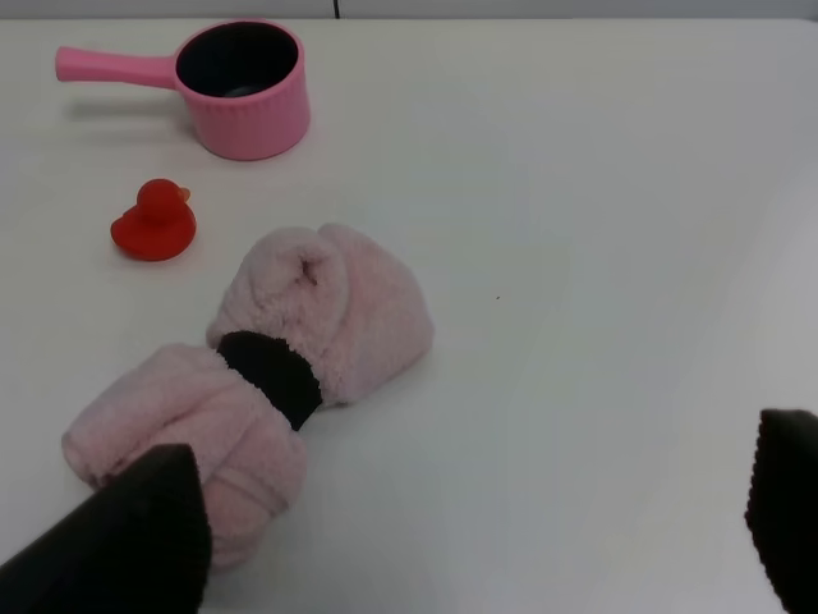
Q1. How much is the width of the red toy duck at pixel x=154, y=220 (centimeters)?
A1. About 5.4 cm, judging by the image.

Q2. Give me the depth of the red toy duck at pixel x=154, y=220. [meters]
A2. Somewhere near 0.467 m.

